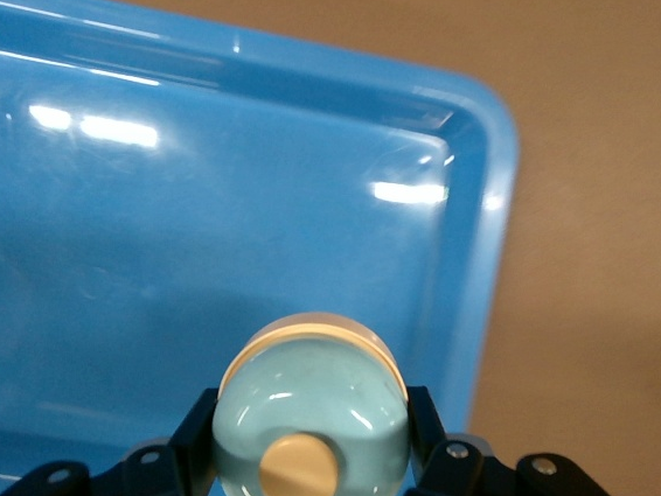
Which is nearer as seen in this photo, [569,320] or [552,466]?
[552,466]

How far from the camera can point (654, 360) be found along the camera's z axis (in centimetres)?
24.9

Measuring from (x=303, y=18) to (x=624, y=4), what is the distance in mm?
175

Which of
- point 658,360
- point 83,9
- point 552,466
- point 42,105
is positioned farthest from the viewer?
point 658,360

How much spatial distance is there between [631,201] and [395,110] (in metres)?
0.143

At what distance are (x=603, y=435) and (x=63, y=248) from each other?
309mm

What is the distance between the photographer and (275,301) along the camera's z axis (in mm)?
237

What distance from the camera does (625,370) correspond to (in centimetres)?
24.9

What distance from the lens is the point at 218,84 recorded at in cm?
22.6

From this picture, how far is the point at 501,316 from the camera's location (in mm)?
244

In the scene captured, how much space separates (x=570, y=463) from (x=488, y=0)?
0.226 m

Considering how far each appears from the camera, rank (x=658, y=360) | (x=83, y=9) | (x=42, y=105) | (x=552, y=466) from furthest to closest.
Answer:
(x=658, y=360) > (x=42, y=105) > (x=83, y=9) > (x=552, y=466)

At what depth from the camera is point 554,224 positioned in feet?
0.795

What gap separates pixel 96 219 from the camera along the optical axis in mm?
232

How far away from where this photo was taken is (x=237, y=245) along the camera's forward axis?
23.5cm

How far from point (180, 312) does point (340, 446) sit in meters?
0.142

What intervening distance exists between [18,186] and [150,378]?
118 mm

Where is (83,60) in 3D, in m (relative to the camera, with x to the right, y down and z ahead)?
(-0.122, -0.093, 0.224)

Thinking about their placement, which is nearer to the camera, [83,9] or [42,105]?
[83,9]

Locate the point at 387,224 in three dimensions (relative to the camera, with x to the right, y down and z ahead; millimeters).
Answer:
(30, -12, 236)

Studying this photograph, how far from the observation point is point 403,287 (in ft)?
0.783

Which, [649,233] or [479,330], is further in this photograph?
[649,233]

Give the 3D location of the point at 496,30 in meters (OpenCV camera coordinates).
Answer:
(0.089, -0.116, 0.235)
